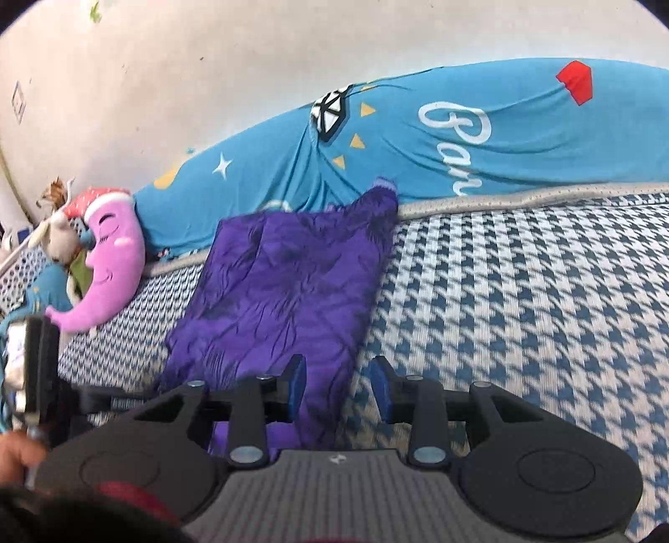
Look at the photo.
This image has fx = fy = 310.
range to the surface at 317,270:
27.3 centimetres
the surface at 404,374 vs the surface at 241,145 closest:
the surface at 404,374
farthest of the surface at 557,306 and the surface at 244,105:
the surface at 244,105
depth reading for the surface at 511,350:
19.3 centimetres
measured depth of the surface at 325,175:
39.8 centimetres
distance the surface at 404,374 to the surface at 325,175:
28.7 centimetres
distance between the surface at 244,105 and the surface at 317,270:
40.1 centimetres
